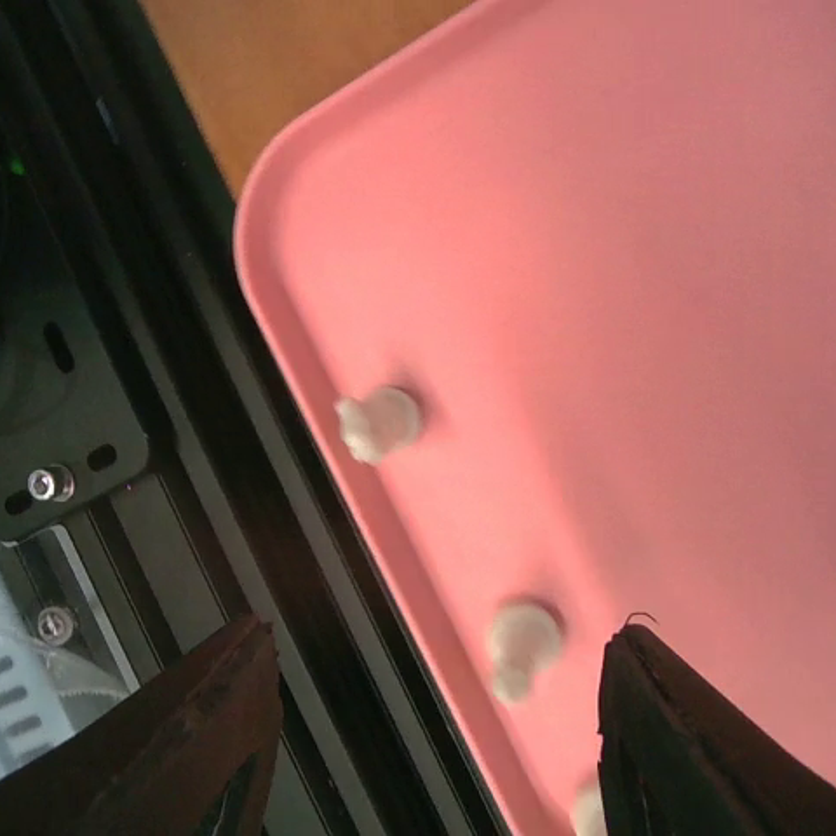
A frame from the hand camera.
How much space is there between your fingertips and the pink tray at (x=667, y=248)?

4.5 in

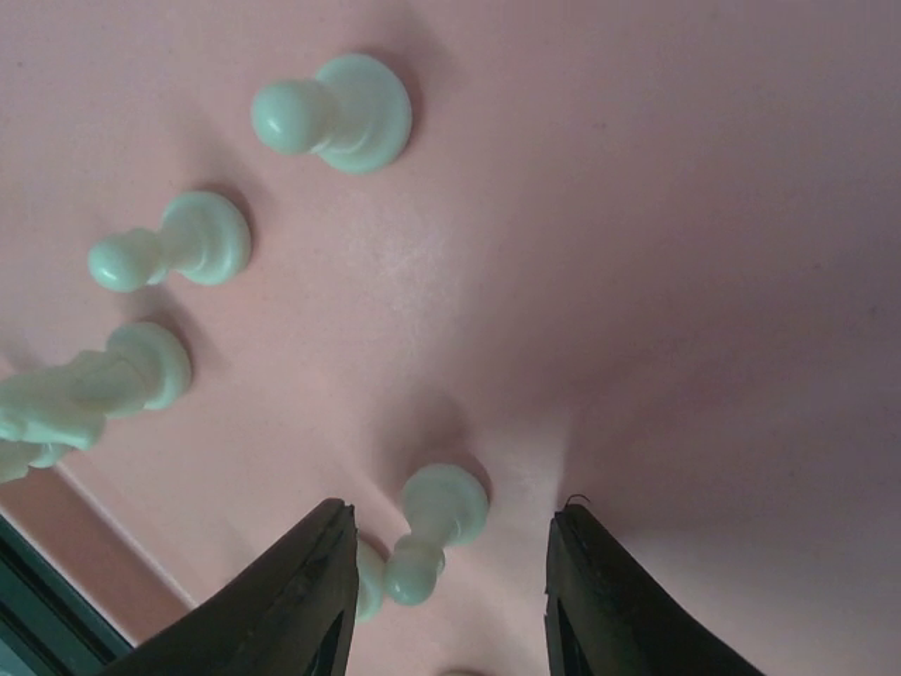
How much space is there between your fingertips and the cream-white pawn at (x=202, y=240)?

2.5 in

